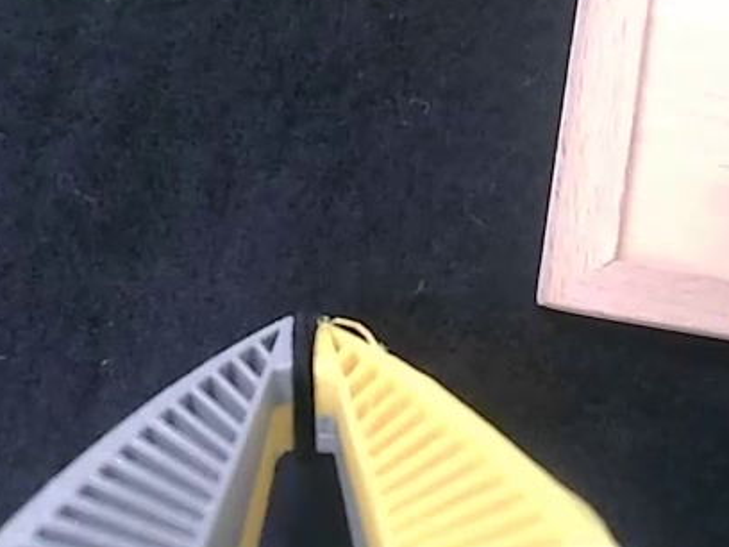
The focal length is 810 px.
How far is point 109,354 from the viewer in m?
0.14

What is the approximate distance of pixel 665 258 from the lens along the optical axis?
13.9cm

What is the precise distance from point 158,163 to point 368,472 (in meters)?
0.07

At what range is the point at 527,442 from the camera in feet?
0.46

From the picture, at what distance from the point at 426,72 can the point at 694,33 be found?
1.86 inches

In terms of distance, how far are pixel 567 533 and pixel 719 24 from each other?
3.88 inches

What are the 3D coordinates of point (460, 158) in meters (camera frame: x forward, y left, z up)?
(0.141, -0.017, 0.020)

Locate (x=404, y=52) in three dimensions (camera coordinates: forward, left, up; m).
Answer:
(0.142, -0.007, 0.039)

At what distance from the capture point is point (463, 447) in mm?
100

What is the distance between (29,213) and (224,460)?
0.220 feet

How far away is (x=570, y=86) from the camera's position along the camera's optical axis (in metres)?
0.14

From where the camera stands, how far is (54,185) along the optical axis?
0.461 feet

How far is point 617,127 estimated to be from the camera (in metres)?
0.14

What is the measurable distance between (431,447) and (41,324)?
7.5 cm

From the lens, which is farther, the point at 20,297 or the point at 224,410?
the point at 20,297

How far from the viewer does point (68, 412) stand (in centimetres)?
13.8

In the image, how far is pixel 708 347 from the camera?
0.14 meters

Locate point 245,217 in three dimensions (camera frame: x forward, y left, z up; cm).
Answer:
(14.0, 2.1, 1.0)

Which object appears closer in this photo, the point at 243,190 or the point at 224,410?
the point at 224,410

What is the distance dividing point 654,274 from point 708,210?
1.5cm
